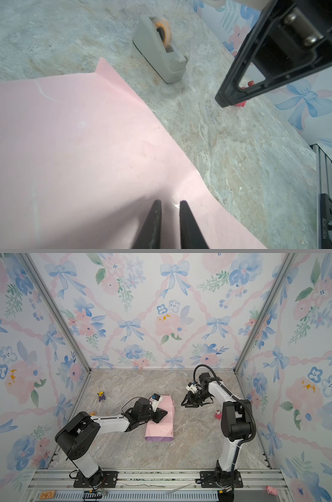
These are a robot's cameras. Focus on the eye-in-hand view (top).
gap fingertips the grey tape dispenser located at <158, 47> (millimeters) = 244
